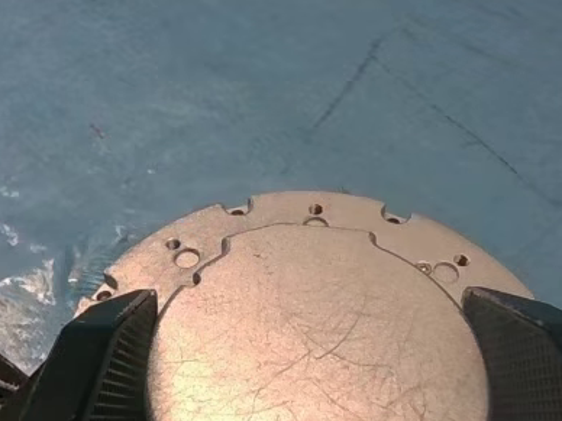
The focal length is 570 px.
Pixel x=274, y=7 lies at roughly 0.26 metres from the camera.
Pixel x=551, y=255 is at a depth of 0.18 metres.
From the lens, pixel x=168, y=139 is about 0.19 metres away.
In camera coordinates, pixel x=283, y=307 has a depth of 0.10 metres.
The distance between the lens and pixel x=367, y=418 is 0.09 metres.
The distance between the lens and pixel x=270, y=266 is 0.11 metres.
